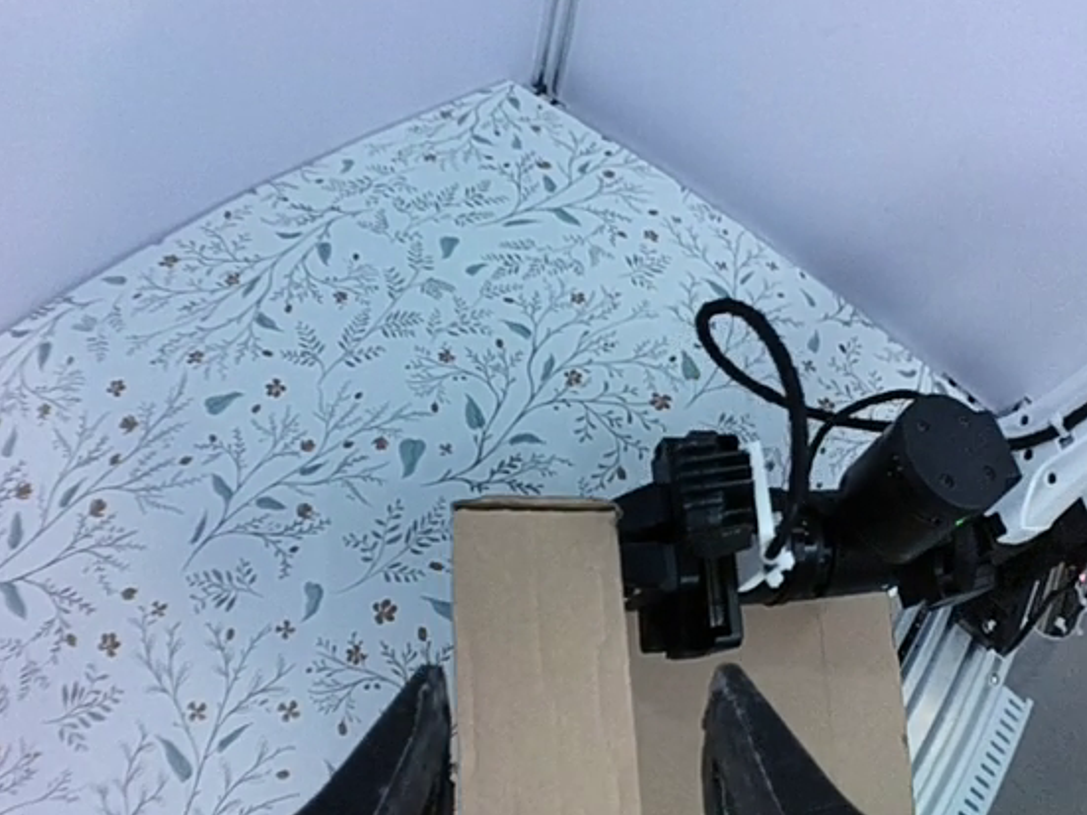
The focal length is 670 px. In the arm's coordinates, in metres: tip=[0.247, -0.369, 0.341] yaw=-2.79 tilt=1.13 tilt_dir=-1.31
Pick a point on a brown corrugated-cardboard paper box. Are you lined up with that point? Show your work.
Brown corrugated-cardboard paper box: pixel (577, 725)
Going straight down, the gripper lands at: (499, 759)
Offset right in the image ≈ 0.025 m
Offset up in the image ≈ 0.013 m
Image right, in the arm's axes = (cos(yaw), sin(yaw)) = (cos(-2.79), sin(-2.79)) = (-0.939, -0.344)
Image up, in the arm's axes = (-sin(yaw), cos(yaw)) = (0.344, -0.939)
Move = offset right * image right + offset up * image up = 0.025 * (-0.939, -0.344) + 0.013 * (0.344, -0.939) = (-0.019, -0.021) m
Goal = tip + move = (0.247, -0.369) + (-0.019, -0.021) = (0.228, -0.390) m
Distance to move = sqrt((-0.019)^2 + (-0.021)^2) = 0.028 m
Lined up (within 0.02 m)? 0.028 >= 0.02, so no
